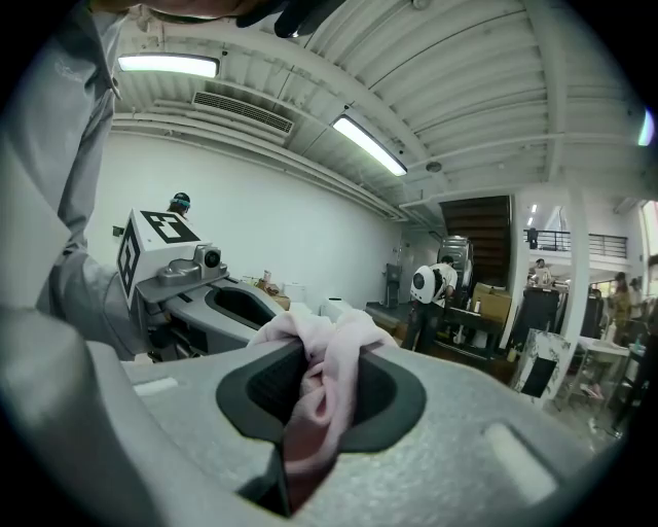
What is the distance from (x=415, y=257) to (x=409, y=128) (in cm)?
383.6

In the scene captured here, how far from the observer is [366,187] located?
9.941ft

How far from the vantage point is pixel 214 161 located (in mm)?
1750

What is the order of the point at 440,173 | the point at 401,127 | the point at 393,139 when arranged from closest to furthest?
the point at 401,127 < the point at 393,139 < the point at 440,173

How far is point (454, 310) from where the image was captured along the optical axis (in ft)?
5.038

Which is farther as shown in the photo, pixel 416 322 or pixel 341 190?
pixel 341 190

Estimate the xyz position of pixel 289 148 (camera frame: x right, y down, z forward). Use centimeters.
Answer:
(-60.5, -183.7, 221.5)

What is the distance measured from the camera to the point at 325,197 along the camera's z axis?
2.762 m

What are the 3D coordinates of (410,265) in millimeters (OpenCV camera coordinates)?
(2595, 163, 4405)

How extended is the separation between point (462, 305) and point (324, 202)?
9.656 feet

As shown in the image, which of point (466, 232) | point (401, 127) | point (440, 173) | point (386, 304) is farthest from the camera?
point (386, 304)

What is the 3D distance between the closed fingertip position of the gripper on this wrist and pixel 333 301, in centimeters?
275.5

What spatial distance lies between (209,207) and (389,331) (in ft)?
11.602

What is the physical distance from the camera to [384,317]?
293.1 cm

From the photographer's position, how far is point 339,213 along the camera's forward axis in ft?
9.690

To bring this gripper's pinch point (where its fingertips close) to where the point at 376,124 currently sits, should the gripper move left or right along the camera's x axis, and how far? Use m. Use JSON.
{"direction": "right", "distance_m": 0.616}

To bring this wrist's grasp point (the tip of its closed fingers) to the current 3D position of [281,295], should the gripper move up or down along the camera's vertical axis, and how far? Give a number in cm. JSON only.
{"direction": "down", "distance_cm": 40.5}

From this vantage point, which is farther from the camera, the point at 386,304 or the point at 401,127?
the point at 386,304

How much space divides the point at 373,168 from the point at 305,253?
6.199 feet

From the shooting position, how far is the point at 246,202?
2079 millimetres

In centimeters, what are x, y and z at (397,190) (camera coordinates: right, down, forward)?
(149.0, -143.7, 292.0)

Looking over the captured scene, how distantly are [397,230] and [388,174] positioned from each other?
6.303 feet

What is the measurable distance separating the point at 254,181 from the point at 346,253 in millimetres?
2115

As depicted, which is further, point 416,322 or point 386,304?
point 386,304

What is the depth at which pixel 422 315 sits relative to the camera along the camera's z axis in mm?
1651

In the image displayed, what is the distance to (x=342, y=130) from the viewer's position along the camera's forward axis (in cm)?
131.8

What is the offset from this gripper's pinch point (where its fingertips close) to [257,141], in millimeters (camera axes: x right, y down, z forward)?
(-875, -1577, 1514)
